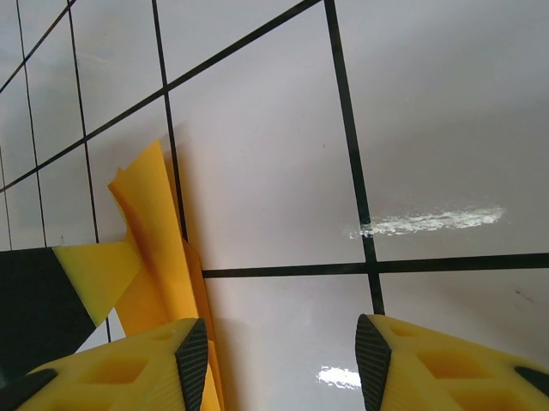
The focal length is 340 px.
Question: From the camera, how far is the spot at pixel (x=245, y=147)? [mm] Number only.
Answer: 150

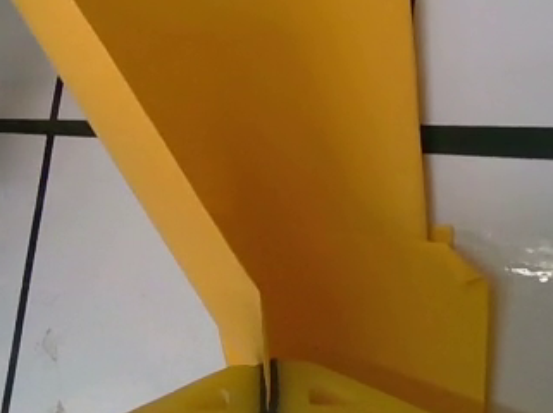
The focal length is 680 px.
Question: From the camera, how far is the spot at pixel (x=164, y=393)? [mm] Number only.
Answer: 128

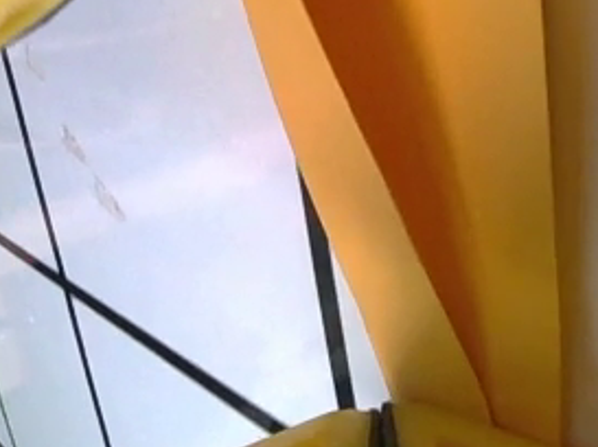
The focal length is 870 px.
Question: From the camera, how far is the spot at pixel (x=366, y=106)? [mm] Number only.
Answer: 81

